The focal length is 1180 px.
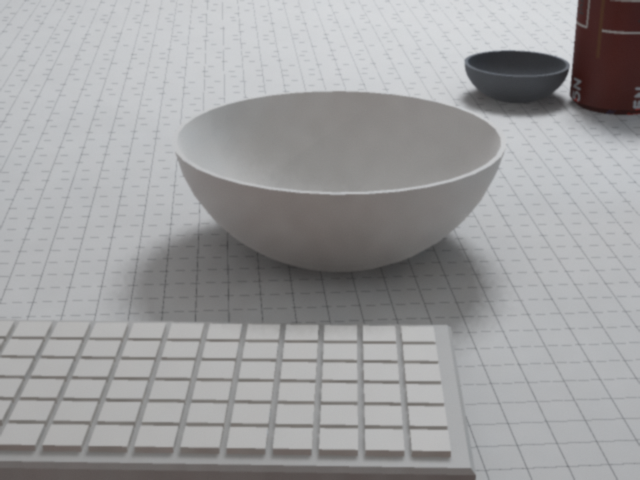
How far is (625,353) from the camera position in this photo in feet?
1.95

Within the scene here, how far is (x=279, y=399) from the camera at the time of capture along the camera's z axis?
518mm

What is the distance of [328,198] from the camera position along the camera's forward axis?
608 millimetres

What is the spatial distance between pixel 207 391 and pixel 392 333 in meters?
0.10

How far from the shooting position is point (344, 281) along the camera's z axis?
2.203 feet

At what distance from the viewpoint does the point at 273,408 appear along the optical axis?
517mm

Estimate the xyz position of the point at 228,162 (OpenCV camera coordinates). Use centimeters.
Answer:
(-5.8, -4.9, 74.9)

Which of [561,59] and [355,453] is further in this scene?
[561,59]

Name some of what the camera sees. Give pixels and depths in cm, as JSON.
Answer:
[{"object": "keyboard", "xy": [230, 401], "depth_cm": 52.3}]

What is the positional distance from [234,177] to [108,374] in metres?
0.24

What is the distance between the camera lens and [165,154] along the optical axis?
87.6 centimetres

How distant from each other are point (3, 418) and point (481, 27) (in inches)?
34.48

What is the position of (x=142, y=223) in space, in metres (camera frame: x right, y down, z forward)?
(-0.113, -0.011, 0.751)

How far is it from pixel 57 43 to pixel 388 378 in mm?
770

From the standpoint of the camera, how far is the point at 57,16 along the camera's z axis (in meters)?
1.31

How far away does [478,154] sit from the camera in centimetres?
72.3

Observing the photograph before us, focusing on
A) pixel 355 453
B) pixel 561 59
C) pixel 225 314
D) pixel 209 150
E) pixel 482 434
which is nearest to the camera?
pixel 355 453

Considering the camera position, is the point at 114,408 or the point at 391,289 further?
the point at 391,289
